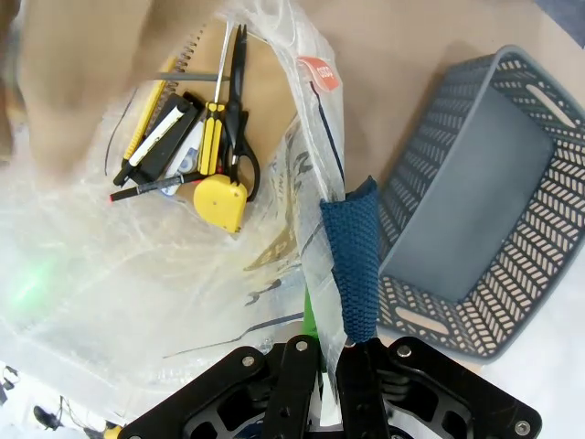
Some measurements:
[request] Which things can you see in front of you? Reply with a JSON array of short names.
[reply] ["grey plastic basket", "clear plastic bag", "blue textured cloth", "scissors", "screwdriver", "yellow tape measure", "marker"]
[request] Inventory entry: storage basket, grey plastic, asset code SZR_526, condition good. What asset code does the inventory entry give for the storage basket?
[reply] SZR_526
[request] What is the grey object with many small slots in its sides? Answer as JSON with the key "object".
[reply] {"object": "plastic basket"}
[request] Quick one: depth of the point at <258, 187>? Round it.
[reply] From the viewpoint of this photo, the point at <258, 187> is 11 in away.
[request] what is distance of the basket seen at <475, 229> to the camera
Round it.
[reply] Relative to the camera, the basket seen at <475, 229> sits at a depth of 13 in.
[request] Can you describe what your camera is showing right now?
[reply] My black gripper is at the bottom of the view, next to a clear plastic bag and a folded piece of textured blue fabric. Beyond the bag's edge is a group of tools and stationery, including scissors, a screwdriver and a yellow tape measure. An empty grey plastic basket with a perforated pattern sits on the right.
